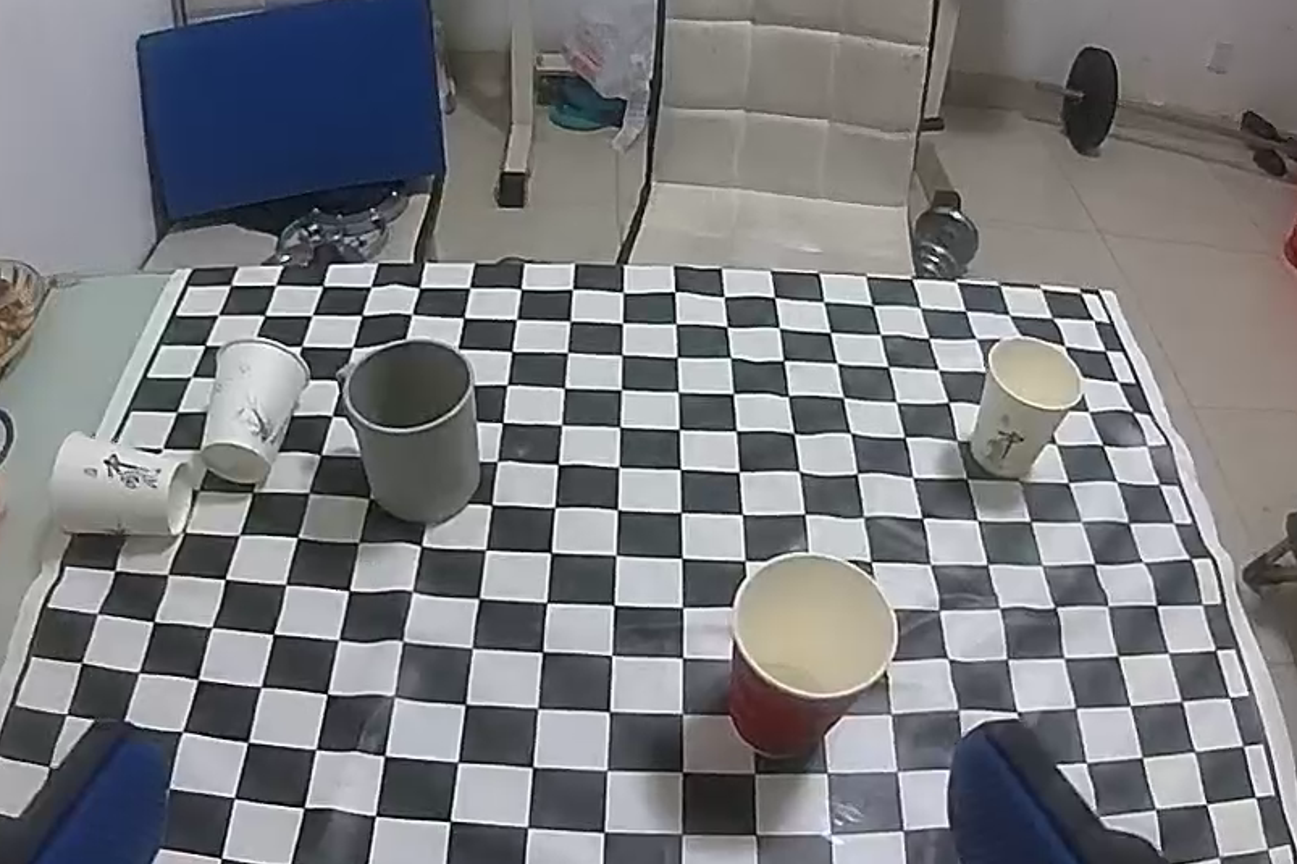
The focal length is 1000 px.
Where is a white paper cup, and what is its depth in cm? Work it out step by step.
Pixel: (262, 377)
Edges: (220, 476), (274, 343)
Size in the image = √((274 − 220)² + (476 − 343)²) = 144 px
Physical size ≈ 11.0 cm
Depth = focal length × physical size ÷ size in the image = 1000 × 11.0 ÷ 144 = 76.4 cm
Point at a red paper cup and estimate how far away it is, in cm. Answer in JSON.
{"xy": [808, 617], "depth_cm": 53.6}
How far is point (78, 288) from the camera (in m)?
0.911
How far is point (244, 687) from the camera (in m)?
0.622
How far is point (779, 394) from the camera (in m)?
0.793
